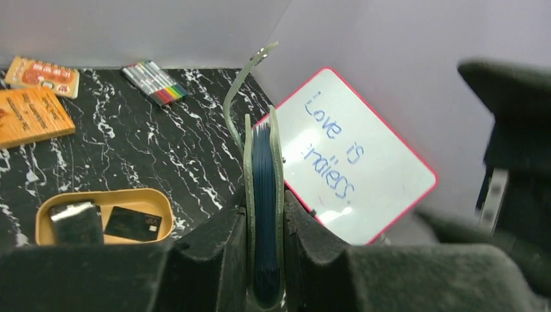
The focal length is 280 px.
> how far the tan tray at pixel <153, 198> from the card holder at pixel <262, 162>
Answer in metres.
0.468
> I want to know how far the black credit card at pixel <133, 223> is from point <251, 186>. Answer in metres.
0.459
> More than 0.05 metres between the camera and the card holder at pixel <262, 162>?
yes
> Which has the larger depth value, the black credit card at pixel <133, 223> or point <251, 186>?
black credit card at pixel <133, 223>
